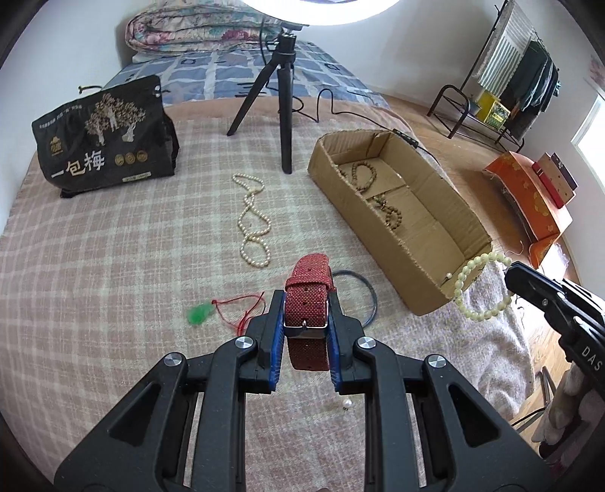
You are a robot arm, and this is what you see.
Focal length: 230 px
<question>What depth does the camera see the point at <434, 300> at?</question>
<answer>20.9 cm</answer>
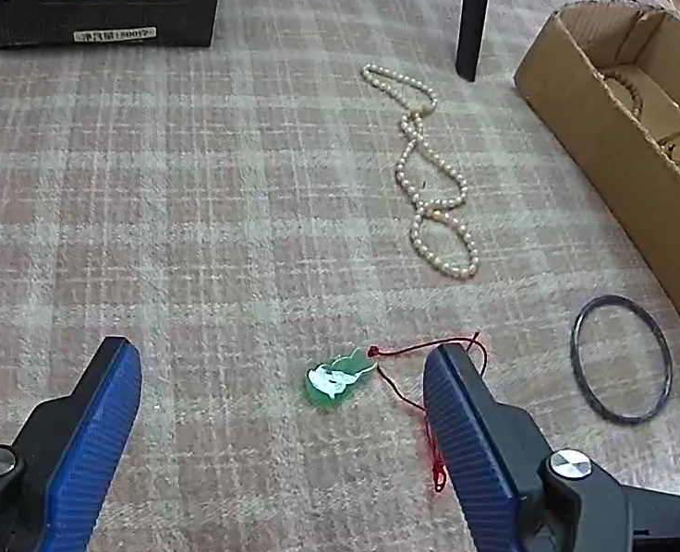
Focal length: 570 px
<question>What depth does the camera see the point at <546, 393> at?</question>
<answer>24.8 cm</answer>
